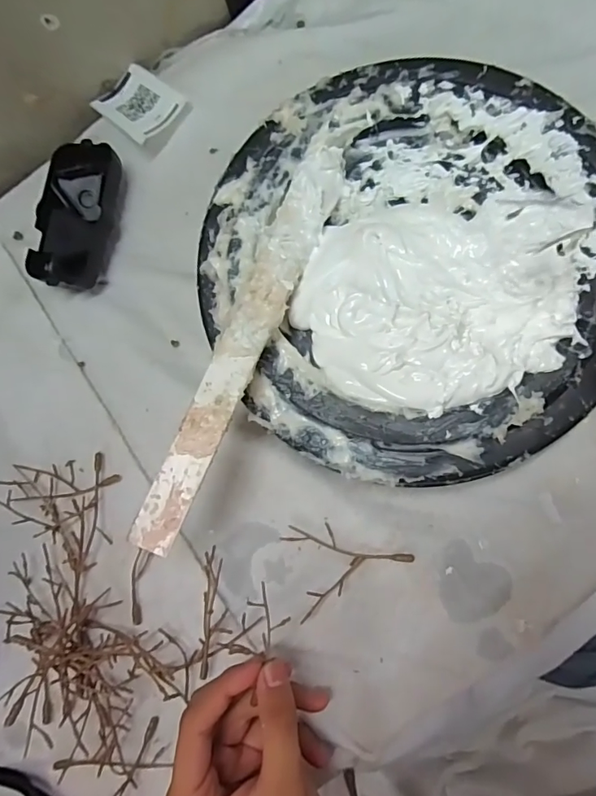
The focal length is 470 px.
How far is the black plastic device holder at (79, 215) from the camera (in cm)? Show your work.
Edges: (88, 139), (57, 287)
True span: about 11.4 cm
Span in pixels = sqrt((88 - 57)^2 + (287 - 139)^2) = 151 px
Depth = focal length * true span / span in pixels = 470 * 11.4 / 151 = 35.5 cm
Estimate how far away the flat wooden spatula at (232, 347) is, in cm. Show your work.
Edges: (335, 145), (143, 552)
True span: about 26.6 cm
Span in pixels = sqrt((335 - 143)^2 + (552 - 145)^2) = 450 px
Depth = focal length * true span / span in pixels = 470 * 26.6 / 450 = 27.8 cm
